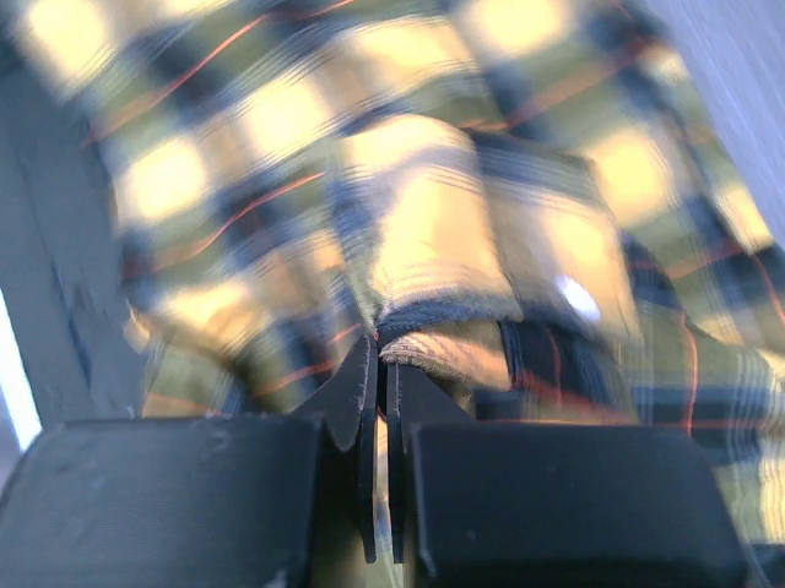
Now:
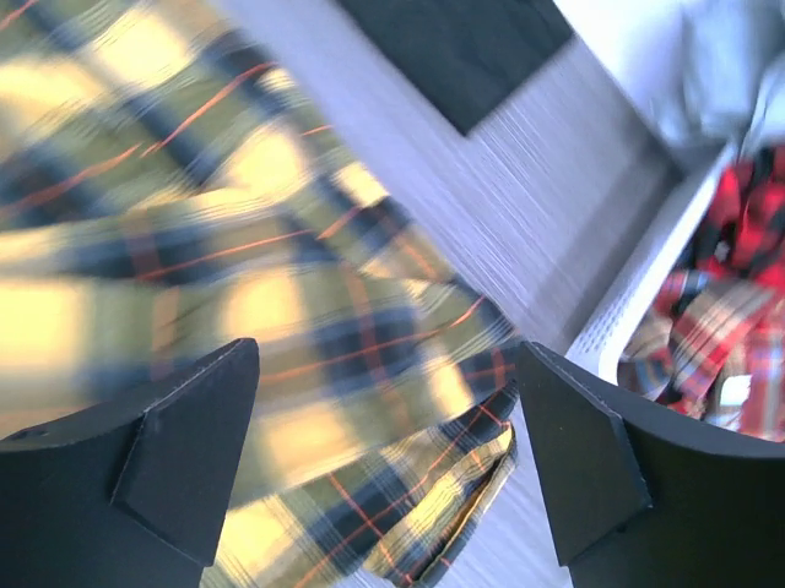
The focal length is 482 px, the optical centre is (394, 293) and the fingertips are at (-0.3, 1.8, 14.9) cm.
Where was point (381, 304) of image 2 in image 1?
[717, 376]
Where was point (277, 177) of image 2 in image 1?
[629, 188]
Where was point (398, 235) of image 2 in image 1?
[771, 295]
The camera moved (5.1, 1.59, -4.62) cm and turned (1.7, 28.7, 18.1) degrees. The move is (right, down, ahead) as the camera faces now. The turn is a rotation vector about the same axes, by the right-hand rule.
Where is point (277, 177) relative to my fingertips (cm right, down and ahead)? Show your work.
Match in image 1: (629, 188)
Lens distortion: small
Without the rotation = (629, 188) rotated by (-1.7, -28.7, -18.1) degrees = (337, 186)
Shift in x = 337 - 277 = 60 px
Pixels from centre = 337 - 394 = -57 px
Depth = (focal length * move right - pixels from centre * move ahead) / shift = (482 * 5.1 - (-57) * (-4.62)) / 60 = (2458.2 - 263.34) / 60 = 2194.86 / 60 = 36.6 cm
Right of the camera = (x - centre x) * depth / focal length = (277 - 394) * 36.6 / 482 = -8.9 cm
Down from the camera = (y - centre y) * depth / focal length = (177 - 293) * 36.6 / 482 = -8.8 cm
From the fingertips = (right, down, depth) - fingertips = (-8.9, -8.8, 36.6) - (-0.3, 1.8, 14.9) = (-8.6, -10.6, 21.7) cm
If I closed now, would that point be between the fingertips? no
